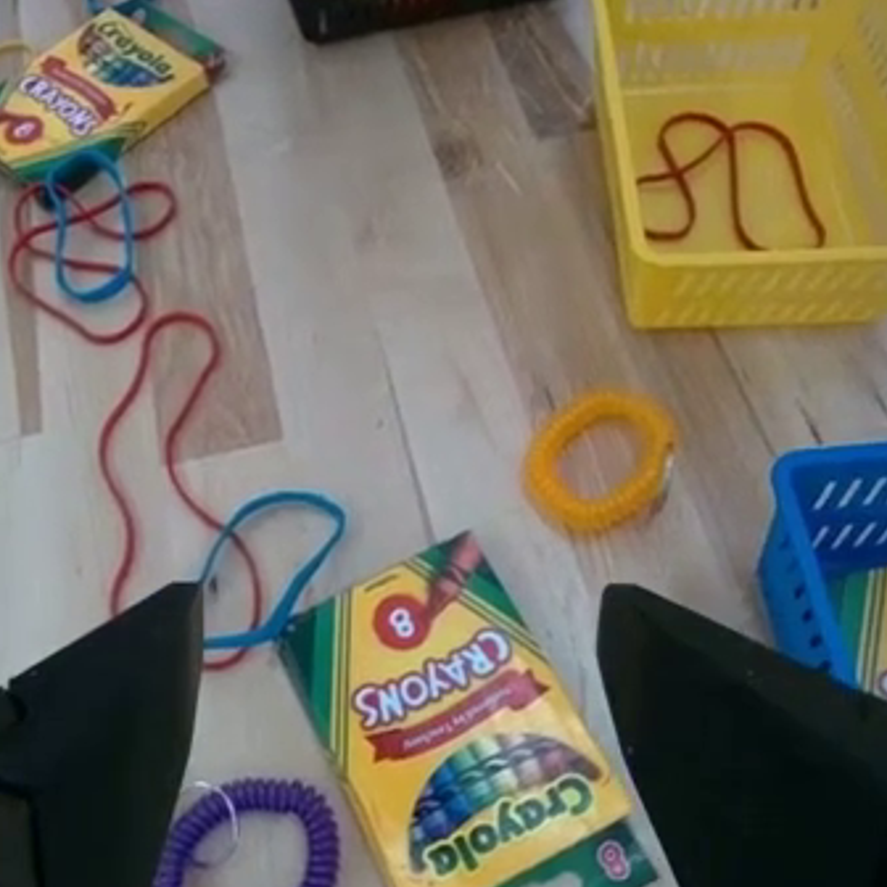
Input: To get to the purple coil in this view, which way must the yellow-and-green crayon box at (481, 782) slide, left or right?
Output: Left.
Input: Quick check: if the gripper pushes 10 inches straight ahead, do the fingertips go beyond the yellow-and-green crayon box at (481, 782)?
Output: Yes.
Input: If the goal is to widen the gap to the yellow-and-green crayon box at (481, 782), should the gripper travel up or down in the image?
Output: Up.
